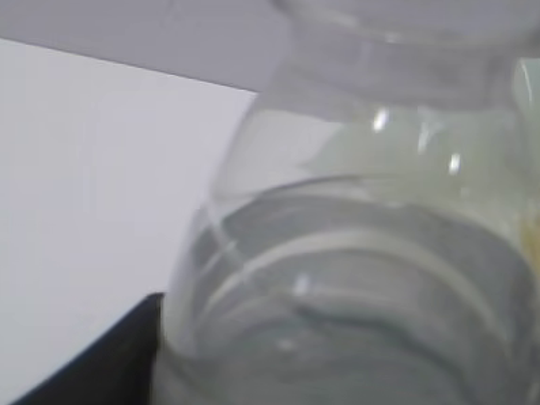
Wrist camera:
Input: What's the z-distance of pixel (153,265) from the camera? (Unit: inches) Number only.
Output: 9.7
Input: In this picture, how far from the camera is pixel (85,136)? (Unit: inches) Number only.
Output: 11.9
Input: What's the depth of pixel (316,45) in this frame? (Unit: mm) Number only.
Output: 334
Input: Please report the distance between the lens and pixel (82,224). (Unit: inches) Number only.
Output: 10.3
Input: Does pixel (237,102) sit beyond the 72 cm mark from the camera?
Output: No
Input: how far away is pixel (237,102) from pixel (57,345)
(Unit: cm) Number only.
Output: 15.1
